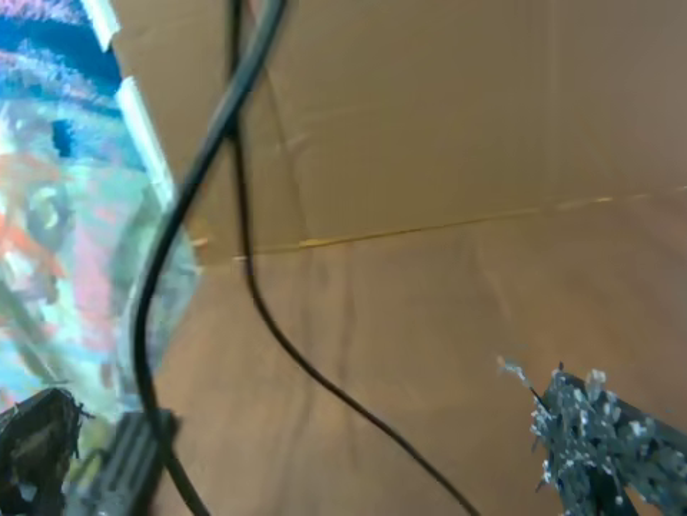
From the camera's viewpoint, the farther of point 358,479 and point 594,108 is point 594,108.
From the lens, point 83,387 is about 987 mm away.
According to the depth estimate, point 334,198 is 771 mm from the camera.
